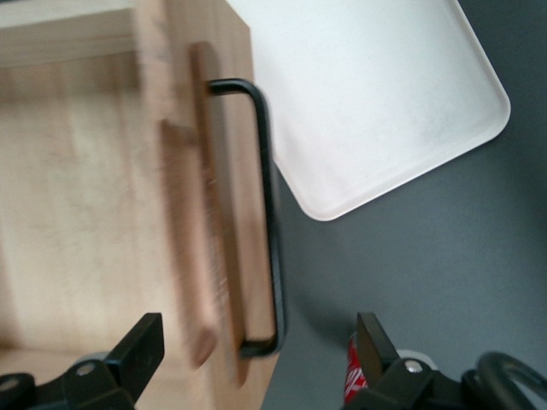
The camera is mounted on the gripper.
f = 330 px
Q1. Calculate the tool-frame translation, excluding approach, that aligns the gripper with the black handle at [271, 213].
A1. It's 0.6 cm to the right and 4.2 cm up.

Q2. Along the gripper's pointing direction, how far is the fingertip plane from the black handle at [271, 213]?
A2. Roughly 4.9 cm ahead of the tips.

